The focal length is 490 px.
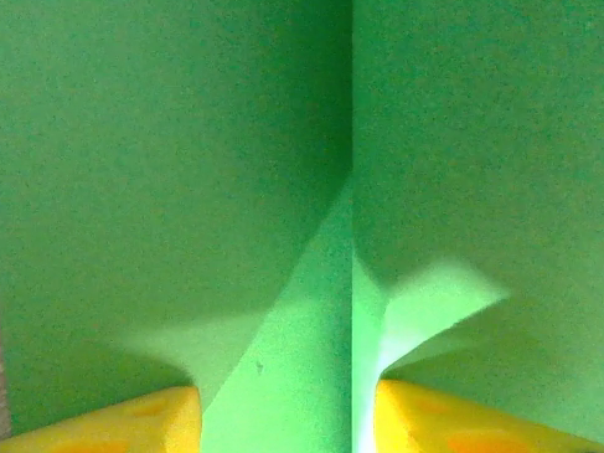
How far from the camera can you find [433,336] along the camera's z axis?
8.7cm

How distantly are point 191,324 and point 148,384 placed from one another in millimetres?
12

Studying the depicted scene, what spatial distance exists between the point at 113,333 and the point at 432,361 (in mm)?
55

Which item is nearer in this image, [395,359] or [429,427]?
[429,427]

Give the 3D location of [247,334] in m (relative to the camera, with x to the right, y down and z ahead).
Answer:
(-0.010, 0.019, 0.087)

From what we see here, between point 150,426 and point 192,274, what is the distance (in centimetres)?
2.3

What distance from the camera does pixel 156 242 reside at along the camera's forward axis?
0.07m

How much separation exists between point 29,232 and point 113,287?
0.048 feet

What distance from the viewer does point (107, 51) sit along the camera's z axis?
0.06 m

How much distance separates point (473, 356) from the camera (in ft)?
0.28

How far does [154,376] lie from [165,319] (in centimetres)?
1.1

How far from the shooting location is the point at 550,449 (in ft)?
0.21

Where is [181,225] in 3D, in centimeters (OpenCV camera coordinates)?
(-1.8, 0.0, 7.3)

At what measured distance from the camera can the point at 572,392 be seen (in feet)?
0.26

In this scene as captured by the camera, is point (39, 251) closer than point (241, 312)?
Yes

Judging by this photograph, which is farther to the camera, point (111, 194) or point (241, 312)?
point (241, 312)

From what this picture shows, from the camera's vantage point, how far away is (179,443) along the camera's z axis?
77 mm

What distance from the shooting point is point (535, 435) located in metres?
0.07

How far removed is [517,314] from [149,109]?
0.06 m

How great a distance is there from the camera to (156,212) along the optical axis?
70mm

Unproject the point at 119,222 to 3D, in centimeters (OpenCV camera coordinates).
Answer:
(-2.6, -0.1, 6.7)
